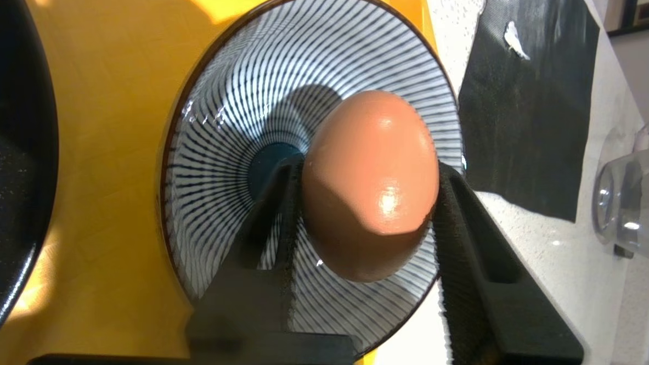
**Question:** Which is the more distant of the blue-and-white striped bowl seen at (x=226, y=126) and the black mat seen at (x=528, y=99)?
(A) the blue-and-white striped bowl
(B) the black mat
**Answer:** B

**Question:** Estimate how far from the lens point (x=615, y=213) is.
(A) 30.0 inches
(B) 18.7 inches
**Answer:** B

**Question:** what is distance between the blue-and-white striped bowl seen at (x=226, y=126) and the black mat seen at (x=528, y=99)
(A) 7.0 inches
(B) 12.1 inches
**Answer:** B

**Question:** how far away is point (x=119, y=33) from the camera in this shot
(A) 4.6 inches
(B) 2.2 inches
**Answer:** A

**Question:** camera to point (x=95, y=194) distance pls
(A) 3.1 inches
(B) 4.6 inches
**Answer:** B

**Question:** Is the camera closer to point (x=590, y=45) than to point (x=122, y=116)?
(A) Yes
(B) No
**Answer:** B

